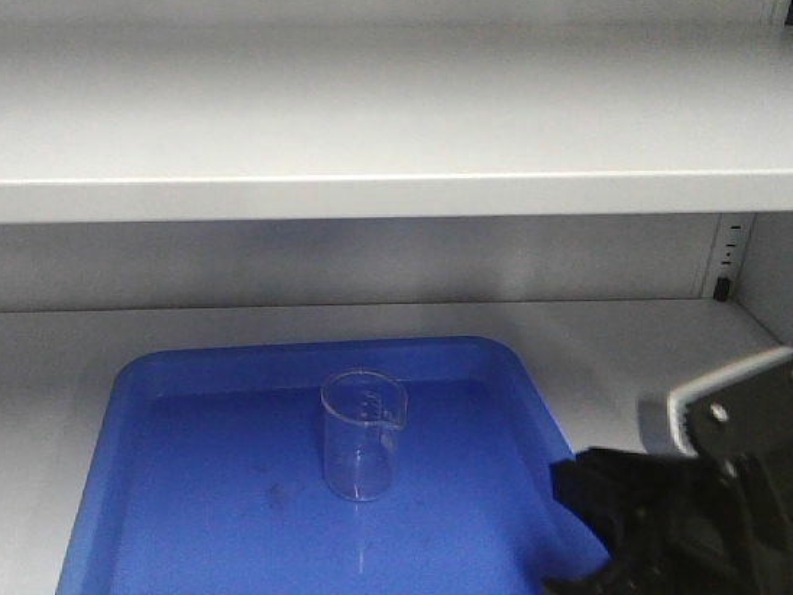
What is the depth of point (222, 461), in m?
0.53
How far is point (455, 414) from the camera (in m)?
0.58
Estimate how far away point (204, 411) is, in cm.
58.0
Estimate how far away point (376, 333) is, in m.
0.69
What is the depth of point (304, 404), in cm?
58.7
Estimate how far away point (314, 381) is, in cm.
60.4
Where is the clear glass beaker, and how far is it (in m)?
(359, 452), 0.526 m
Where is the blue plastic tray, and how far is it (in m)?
(206, 469), 0.522 m
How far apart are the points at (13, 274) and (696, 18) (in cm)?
69.0
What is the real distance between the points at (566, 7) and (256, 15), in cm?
27.3
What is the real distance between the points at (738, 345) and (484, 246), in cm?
25.3
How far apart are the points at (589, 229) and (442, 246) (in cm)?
15.2
